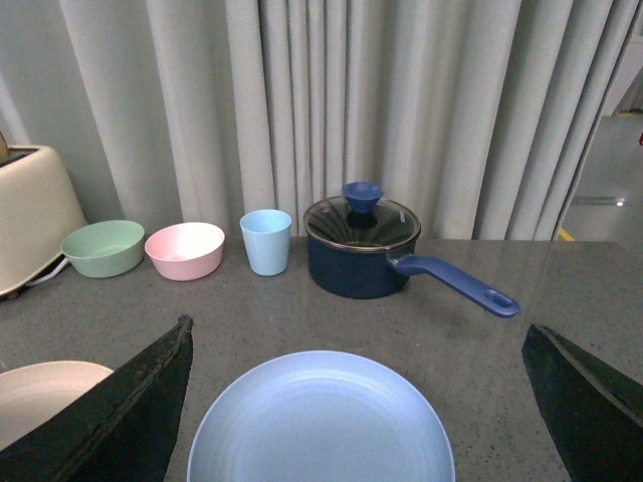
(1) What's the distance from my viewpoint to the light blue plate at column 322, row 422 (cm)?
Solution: 38.5cm
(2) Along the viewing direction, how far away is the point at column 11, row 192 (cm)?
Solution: 54.0cm
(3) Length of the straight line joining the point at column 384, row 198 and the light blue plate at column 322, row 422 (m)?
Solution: 0.367m
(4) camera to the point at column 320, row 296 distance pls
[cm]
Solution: 57.0cm
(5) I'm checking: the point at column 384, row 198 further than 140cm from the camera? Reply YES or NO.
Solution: NO
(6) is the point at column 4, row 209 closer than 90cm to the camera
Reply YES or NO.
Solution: YES
